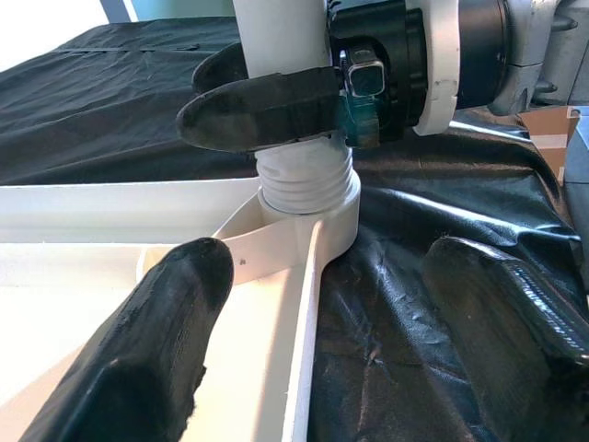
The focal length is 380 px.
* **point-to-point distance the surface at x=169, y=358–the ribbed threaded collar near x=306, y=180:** 13.2 cm
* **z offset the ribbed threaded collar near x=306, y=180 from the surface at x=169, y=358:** 12.2 cm
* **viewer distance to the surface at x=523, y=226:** 20.7 cm
